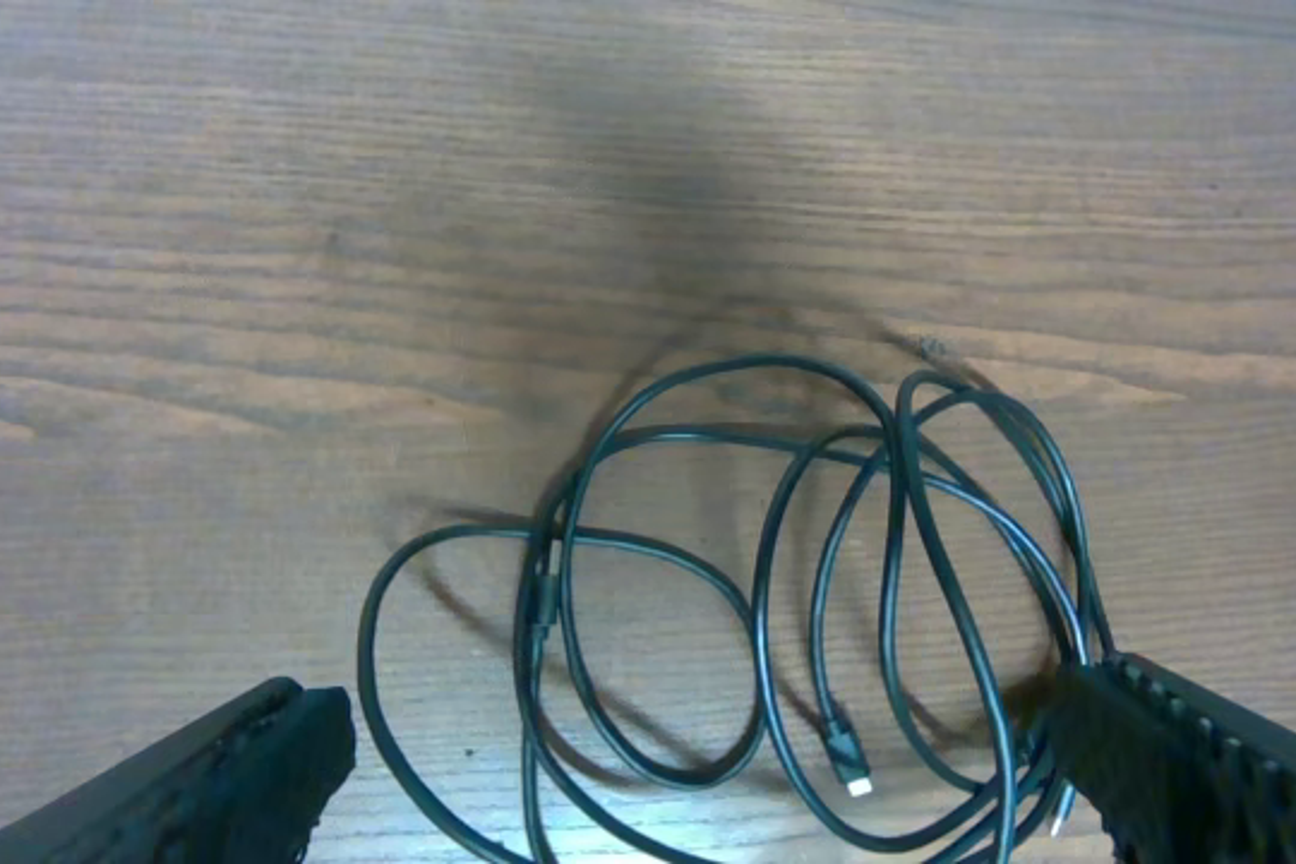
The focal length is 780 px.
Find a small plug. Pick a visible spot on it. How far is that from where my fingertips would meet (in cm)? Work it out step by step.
Where the fingertips would meet: pixel (689, 709), depth ≈ 9.5 cm
Small plug: pixel (843, 745), depth ≈ 27.9 cm
Forward = object depth - fingertip depth = 27.9 - 9.5 = 18.4 cm
Right of the fingertips ≈ 5.3 cm
Down from the fingertips ≈ 7.8 cm
Distance = sqrt(forward^2 + right^2 + down^2) = sqrt(18.4^2 + 5.3^2 + 7.8^2) = 20.7 cm
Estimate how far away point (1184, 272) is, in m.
0.354
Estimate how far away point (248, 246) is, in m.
0.291
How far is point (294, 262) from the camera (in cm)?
29.2
